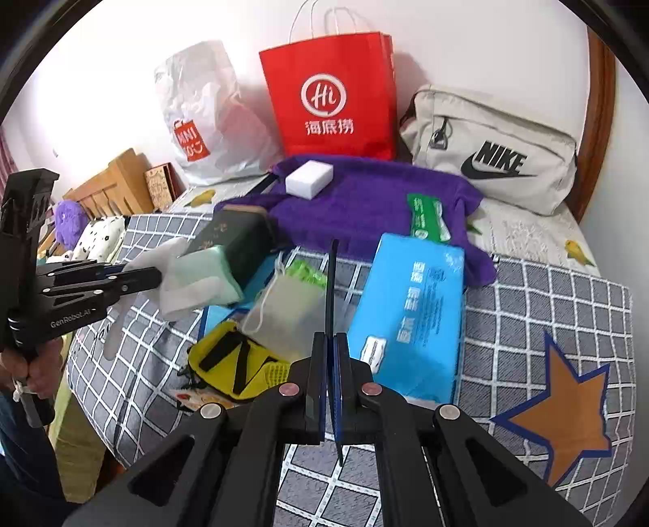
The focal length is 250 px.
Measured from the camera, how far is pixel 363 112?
36.9 centimetres

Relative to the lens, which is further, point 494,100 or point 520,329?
point 494,100

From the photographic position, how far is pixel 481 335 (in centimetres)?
21.6

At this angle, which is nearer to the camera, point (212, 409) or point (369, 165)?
point (212, 409)

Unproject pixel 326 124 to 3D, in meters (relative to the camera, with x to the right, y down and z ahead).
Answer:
(-0.006, -0.286, 0.410)

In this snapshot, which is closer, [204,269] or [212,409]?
[212,409]

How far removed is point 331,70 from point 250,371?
454mm

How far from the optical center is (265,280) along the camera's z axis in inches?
12.11

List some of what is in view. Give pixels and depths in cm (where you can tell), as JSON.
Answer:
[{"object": "drawstring bag", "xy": [291, 311], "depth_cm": 23.8}, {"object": "black watch strap", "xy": [331, 284]}, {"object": "dark green tin", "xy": [239, 239], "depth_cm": 27.6}, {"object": "checked bedspread", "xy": [567, 315]}, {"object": "yellow mesh pouch", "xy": [235, 360]}]

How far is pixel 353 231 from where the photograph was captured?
285 mm

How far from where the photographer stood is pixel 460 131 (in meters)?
0.323

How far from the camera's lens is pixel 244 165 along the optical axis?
46.8cm

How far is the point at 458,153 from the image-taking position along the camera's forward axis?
1.115 ft

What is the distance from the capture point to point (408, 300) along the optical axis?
0.633ft

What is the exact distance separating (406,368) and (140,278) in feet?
0.710

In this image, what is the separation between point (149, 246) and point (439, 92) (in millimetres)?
614

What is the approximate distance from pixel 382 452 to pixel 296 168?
0.490 m

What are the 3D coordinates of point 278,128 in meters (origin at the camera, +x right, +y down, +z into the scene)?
(-0.106, -0.307, 0.449)
